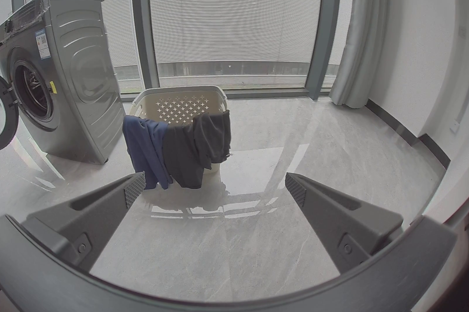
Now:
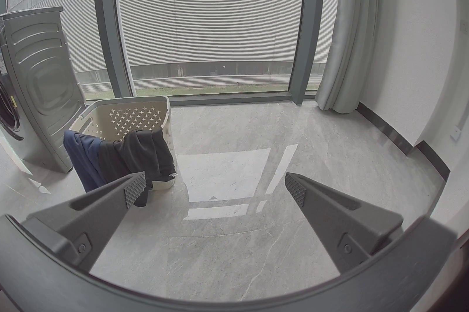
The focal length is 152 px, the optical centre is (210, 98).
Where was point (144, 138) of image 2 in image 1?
[215, 118]
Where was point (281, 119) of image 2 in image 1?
[301, 112]
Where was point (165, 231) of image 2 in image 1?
[219, 210]
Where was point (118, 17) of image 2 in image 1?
[151, 12]
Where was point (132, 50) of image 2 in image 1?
[164, 44]
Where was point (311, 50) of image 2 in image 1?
[328, 50]
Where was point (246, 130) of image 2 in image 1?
[273, 121]
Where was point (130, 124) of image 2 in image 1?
[176, 113]
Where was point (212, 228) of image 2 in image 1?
[261, 203]
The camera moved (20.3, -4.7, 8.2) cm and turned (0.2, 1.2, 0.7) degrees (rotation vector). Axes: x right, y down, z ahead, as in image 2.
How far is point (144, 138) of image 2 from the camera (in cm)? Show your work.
In image 1: (215, 118)
Lens distortion: too large to triangulate
Depth by eye ≈ 41.5 cm
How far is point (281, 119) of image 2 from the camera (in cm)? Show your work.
In image 1: (301, 112)
Lens distortion: too large to triangulate
Depth by eye ≈ 106.6 cm
